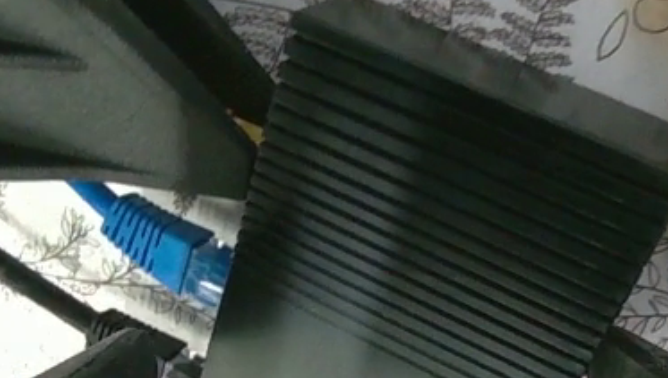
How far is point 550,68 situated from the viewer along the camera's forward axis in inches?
5.40

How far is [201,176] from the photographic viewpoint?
0.140m

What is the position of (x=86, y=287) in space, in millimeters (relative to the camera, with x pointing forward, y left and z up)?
(196, 62, -25)

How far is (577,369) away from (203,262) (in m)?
0.077

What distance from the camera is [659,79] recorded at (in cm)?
13.0

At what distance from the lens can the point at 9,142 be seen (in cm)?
14.0

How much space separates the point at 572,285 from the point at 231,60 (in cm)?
7.4

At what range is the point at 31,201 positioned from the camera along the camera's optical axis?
0.640 ft

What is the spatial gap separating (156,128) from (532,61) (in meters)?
0.066

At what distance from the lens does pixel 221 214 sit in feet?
0.567

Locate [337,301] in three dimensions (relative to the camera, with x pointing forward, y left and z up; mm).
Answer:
(137, -1, -20)

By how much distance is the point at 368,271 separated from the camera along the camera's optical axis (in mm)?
133

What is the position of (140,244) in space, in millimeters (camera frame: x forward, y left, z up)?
(164, 40, -12)

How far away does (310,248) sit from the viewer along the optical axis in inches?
5.35

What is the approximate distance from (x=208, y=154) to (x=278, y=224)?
1.7 centimetres

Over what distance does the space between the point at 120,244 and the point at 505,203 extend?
86mm

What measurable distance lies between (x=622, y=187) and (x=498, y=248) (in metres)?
0.022

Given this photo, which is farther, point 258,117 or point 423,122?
point 258,117

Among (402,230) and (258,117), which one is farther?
(258,117)

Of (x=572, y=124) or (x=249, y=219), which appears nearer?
(x=572, y=124)

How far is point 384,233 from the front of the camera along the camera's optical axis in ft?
0.424
